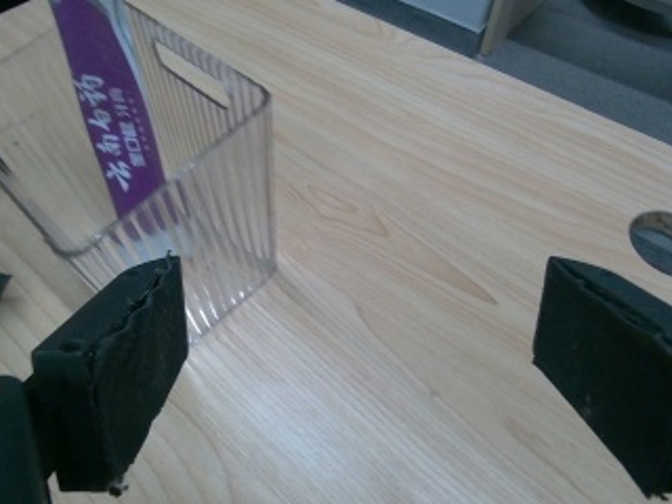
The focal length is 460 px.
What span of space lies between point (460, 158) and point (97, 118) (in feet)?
0.720

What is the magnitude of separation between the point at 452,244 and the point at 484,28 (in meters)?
1.271

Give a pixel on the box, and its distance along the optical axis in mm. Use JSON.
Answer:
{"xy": [202, 221], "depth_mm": 175}

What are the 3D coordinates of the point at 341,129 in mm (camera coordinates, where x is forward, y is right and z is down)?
(323, 4, -87)

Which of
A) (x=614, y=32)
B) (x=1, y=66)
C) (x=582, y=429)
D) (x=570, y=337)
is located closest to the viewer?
(x=570, y=337)

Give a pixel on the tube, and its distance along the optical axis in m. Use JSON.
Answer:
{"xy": [103, 103], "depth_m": 0.191}

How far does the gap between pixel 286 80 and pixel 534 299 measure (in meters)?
0.239

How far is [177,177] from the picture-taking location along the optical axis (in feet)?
0.485

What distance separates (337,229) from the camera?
0.275 m

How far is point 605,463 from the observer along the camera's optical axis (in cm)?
20.6

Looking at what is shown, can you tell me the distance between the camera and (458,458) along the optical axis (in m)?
0.206

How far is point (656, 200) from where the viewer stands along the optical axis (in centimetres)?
29.1

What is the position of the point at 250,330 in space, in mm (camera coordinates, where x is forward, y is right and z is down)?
(238, -45, 41)

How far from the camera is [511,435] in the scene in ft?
0.695

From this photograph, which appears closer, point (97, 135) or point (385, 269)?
point (97, 135)

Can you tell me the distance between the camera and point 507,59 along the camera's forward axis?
1.344 meters

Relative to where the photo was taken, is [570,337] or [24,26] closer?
[570,337]

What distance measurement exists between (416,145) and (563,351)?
0.805 ft

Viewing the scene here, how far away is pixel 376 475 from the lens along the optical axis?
0.201 metres
